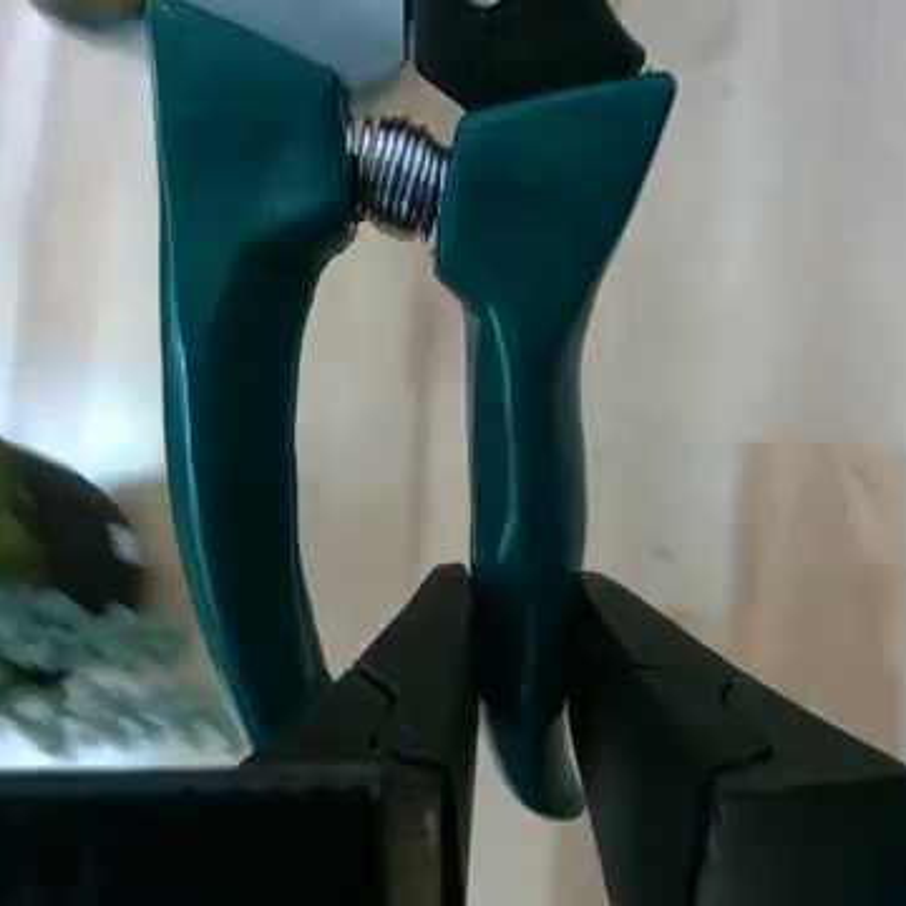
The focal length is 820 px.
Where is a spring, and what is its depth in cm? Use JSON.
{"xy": [398, 154], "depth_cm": 8.6}
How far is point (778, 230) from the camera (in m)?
0.248
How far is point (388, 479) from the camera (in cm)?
29.4
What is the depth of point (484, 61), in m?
0.086
